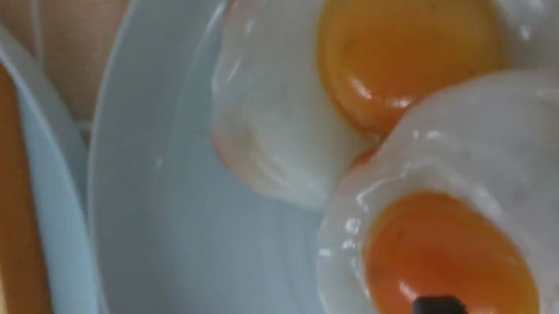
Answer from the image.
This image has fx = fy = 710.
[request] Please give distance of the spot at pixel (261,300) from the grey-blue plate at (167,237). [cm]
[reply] 2.9 cm
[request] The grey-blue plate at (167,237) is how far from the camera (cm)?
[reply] 18.3 cm
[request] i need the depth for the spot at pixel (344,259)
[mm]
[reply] 142 mm
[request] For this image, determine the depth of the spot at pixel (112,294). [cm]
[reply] 17.8 cm
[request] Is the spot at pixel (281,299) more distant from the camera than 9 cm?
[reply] yes
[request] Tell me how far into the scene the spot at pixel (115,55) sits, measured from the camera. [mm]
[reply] 164 mm
